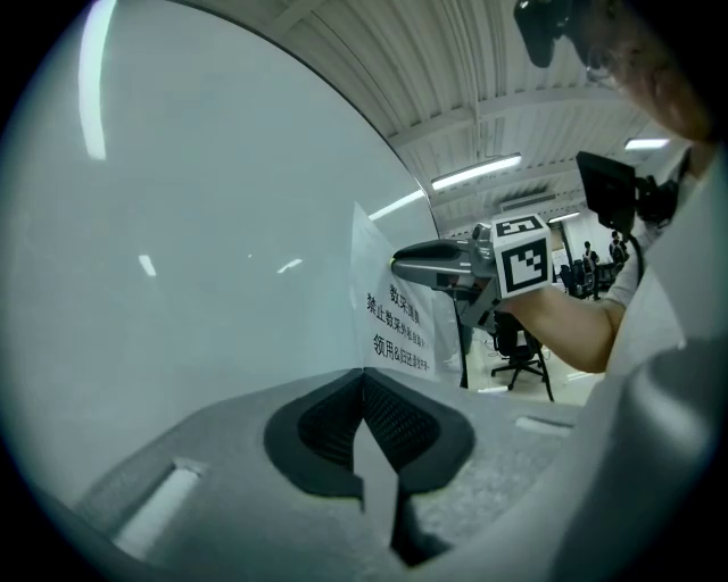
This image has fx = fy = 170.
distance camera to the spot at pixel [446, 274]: 20 cm
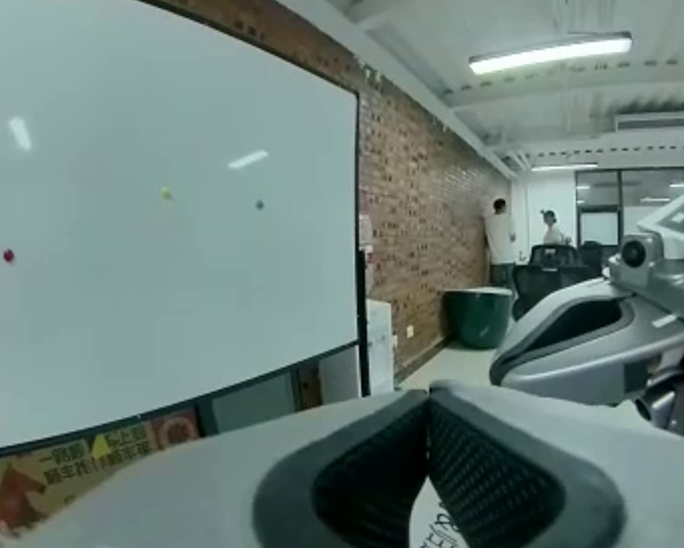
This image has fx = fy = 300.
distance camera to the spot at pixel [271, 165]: 77 cm
